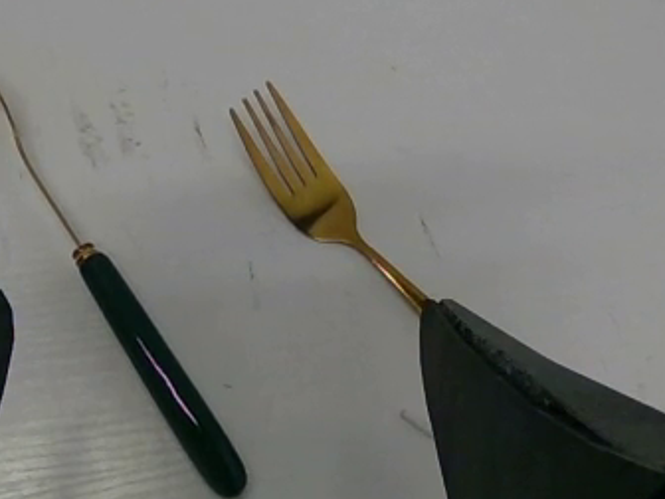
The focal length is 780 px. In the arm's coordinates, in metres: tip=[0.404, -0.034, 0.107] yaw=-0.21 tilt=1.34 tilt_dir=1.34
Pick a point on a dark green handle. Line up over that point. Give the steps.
Dark green handle: at (161, 371)
Going straight down, the gripper lands at: (193, 412)
Error right in the image ~ -0.010 m
Error up in the image ~ 0.011 m
Image right, in the arm's axes = (cos(yaw), sin(yaw)) = (cos(-0.21), sin(-0.21)) = (0.978, -0.208)
Image up, in the arm's axes = (-sin(yaw), cos(yaw)) = (0.208, 0.978)
Move = error right * image right + error up * image up = -0.010 * (0.978, -0.208) + 0.011 * (0.208, 0.978) = (-0.007, 0.013) m
Target = tip + move = (0.404, -0.034) + (-0.007, 0.013) = (0.397, -0.021) m
Length of the move = sqrt((-0.007)**2 + 0.013**2) = 0.015 m
Lined up to begin with (within 0.02 m)? 0.015 < 0.02, so yes
